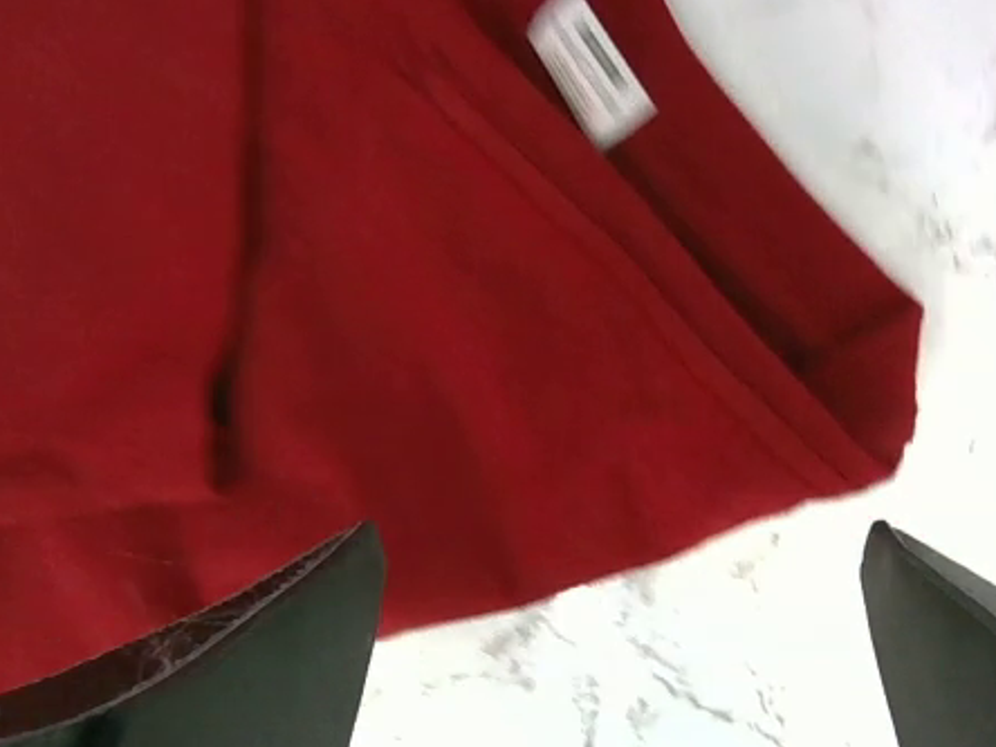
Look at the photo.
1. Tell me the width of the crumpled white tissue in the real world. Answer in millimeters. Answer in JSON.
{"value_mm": null}
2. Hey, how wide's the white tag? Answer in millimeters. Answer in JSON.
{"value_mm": 14}
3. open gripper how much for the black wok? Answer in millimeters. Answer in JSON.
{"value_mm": null}
